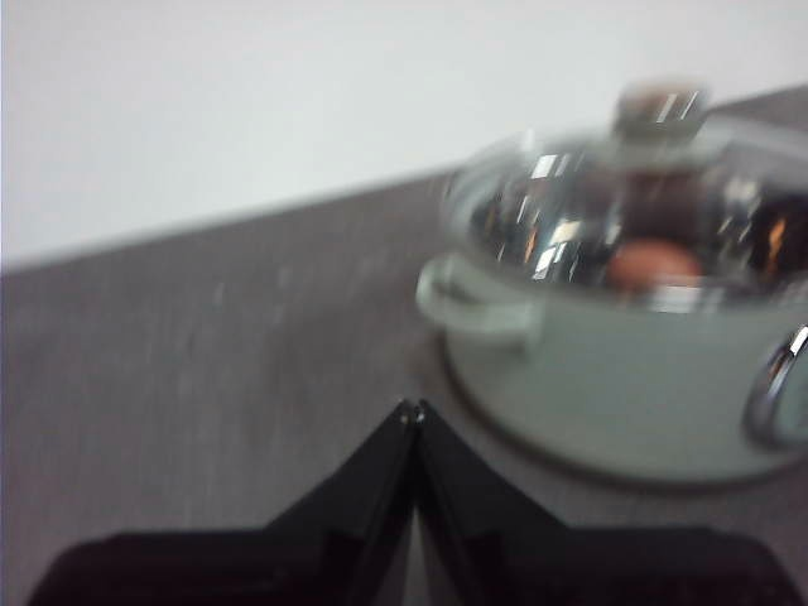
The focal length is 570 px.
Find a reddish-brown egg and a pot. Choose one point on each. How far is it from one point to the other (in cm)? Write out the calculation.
Reddish-brown egg: at (653, 264), depth ≈ 38.5 cm
Pot: at (631, 366), depth ≈ 25.7 cm
Gap across the image ≈ 8.3 cm
Depth gap = 38.5 - 25.7 = 12.8 cm
Total distance = √(gap across the image² + depth gap²) = √(8.3² + 12.8²) = 15.3 cm
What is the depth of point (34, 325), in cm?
56.4
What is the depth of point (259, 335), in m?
0.506
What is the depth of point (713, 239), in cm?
40.5
